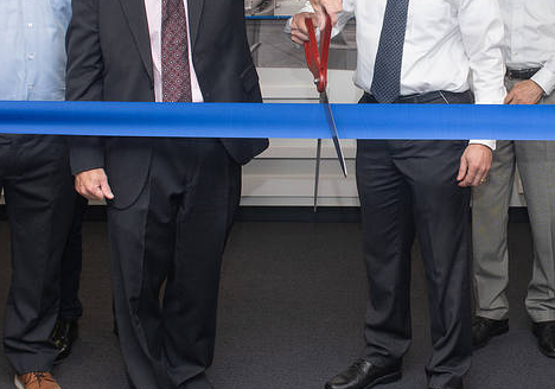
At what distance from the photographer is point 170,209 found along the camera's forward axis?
114 inches

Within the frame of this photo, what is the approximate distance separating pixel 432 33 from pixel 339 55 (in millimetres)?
3124

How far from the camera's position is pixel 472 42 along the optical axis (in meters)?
3.00

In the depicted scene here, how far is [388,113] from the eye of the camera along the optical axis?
102 inches

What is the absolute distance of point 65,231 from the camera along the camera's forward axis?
3.22 meters

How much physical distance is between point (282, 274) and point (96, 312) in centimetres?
99

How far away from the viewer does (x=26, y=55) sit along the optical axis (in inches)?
119

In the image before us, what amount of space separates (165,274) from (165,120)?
1.87 ft

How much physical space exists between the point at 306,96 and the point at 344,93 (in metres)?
0.25

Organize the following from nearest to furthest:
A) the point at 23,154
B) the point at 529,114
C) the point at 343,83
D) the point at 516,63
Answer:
the point at 529,114, the point at 23,154, the point at 516,63, the point at 343,83

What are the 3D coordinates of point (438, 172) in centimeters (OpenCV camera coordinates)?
(48, -7, 295)

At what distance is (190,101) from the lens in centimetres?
283

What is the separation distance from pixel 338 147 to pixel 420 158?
45 cm

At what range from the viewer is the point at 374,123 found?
103 inches

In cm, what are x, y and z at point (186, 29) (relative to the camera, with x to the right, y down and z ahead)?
(-25, -46, 283)

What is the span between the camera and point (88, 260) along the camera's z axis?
206 inches

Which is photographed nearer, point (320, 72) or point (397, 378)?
point (320, 72)

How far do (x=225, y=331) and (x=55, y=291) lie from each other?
2.96ft

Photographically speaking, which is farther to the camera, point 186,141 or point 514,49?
point 514,49

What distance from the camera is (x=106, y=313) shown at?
14.0 ft

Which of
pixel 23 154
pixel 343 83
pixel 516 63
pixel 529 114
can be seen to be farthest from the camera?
pixel 343 83

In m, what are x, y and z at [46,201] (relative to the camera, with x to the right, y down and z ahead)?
(-0.70, 0.02, 3.14)

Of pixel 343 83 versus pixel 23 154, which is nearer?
pixel 23 154
